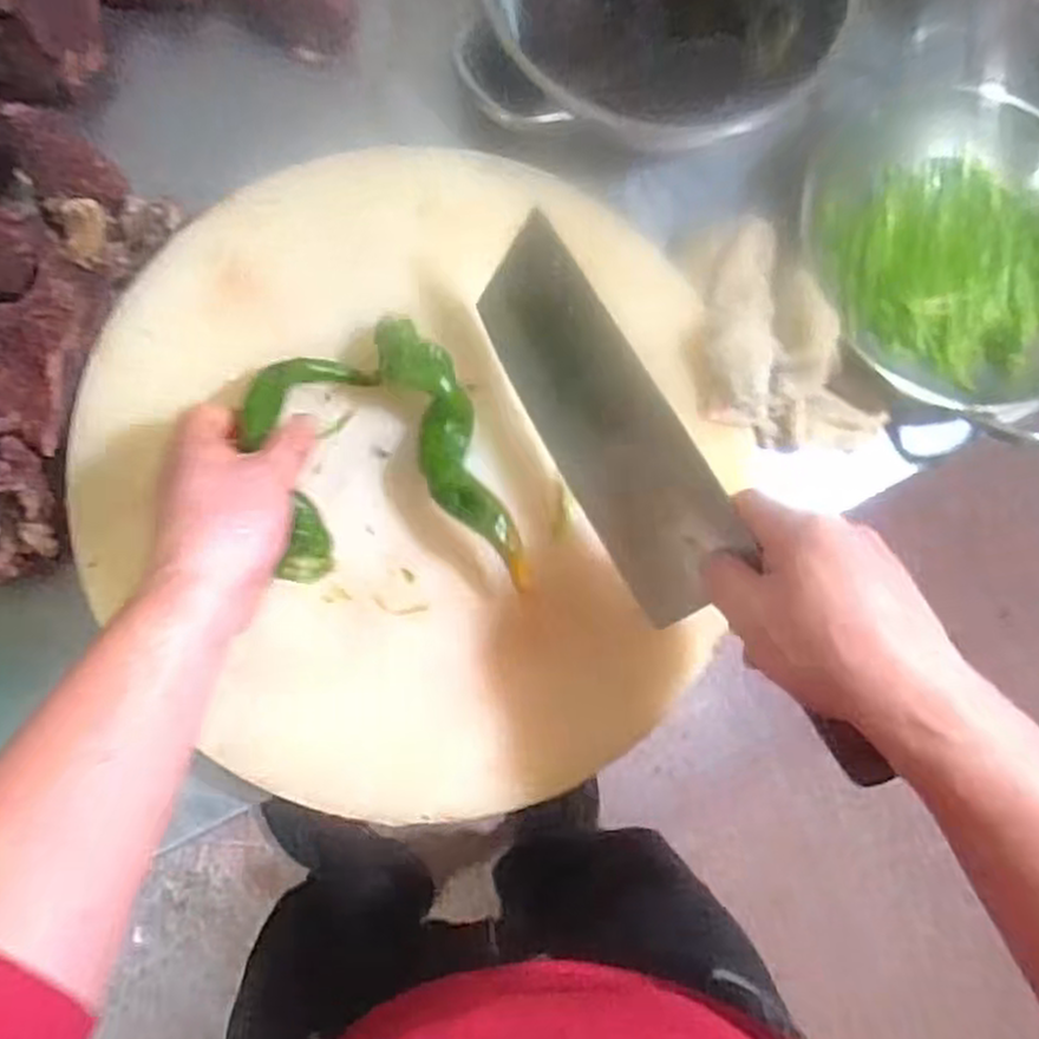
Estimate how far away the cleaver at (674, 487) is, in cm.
49.1
